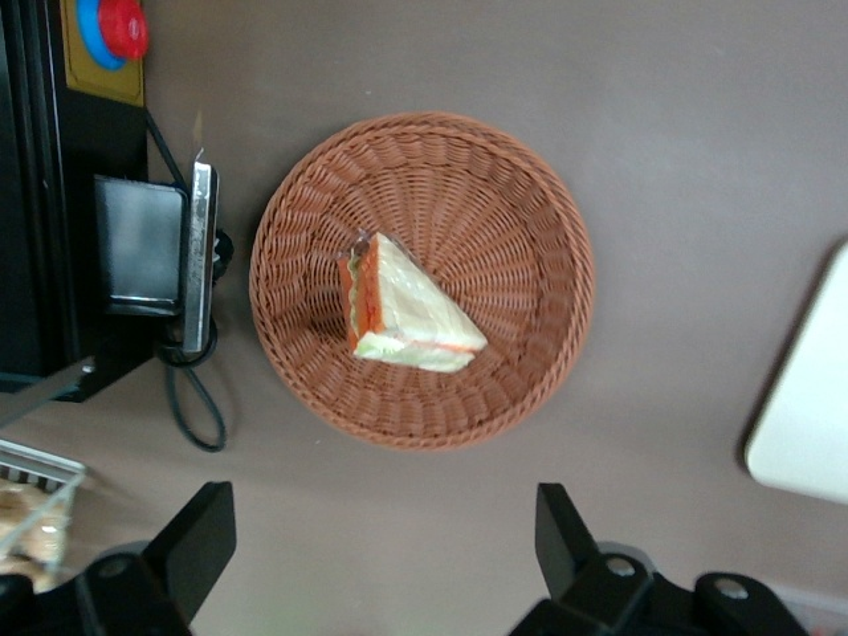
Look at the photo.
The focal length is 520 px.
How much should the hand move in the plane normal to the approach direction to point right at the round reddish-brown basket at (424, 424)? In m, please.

Right 0.011 metres and down 0.095 metres

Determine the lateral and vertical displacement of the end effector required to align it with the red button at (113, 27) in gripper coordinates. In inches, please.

Left 8.2 inches and up 8.9 inches

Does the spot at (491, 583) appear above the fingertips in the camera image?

No

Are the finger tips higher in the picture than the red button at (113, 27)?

No

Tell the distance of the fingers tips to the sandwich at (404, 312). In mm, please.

236 millimetres

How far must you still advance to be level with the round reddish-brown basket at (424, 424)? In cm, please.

31.2 centimetres

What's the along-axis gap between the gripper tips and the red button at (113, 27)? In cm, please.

24.0 centimetres

